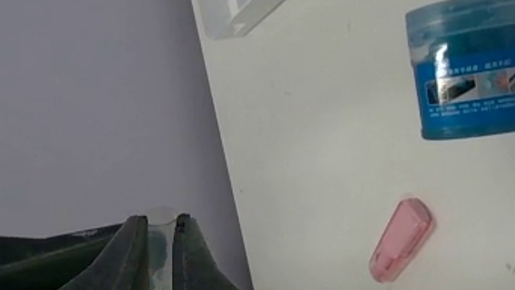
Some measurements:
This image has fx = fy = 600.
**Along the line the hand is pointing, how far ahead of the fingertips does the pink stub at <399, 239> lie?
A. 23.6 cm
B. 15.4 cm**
B

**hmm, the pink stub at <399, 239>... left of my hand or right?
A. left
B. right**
B

